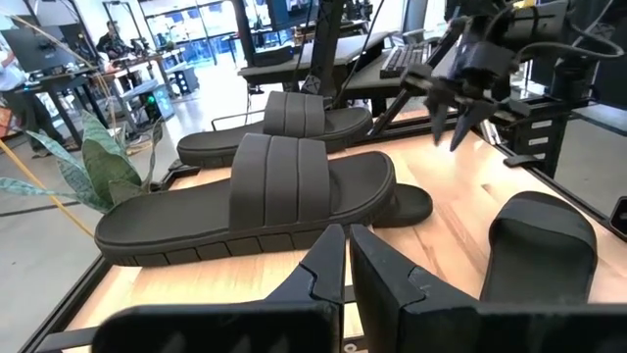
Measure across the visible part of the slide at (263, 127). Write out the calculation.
Physical size ≈ 26.6 cm
Edges: (183, 138), (369, 113)
Size in pixels = √((369 - 183)² + (138 - 113)²) = 188 px
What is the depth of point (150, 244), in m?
0.256
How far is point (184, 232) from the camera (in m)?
0.256
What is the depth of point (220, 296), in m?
0.229
